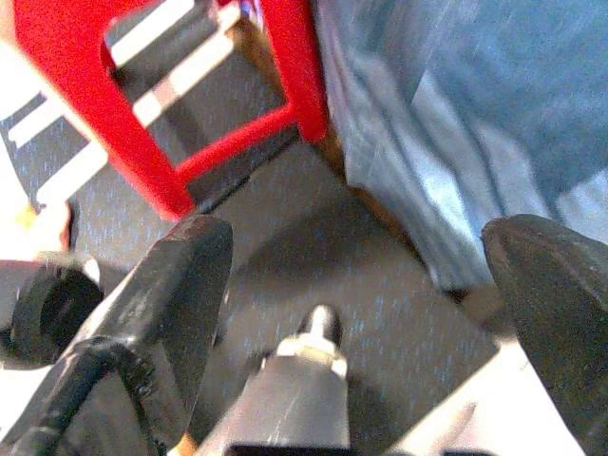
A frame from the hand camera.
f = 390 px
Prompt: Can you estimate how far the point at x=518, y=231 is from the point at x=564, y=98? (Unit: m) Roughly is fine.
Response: 0.15 m

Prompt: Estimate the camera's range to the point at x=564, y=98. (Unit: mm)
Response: 192 mm

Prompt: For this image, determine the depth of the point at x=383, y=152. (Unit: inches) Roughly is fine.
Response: 17 in

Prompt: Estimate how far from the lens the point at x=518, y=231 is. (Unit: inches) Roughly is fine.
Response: 3 in

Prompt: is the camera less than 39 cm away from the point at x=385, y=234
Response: No

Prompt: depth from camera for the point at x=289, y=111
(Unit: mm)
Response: 667 mm

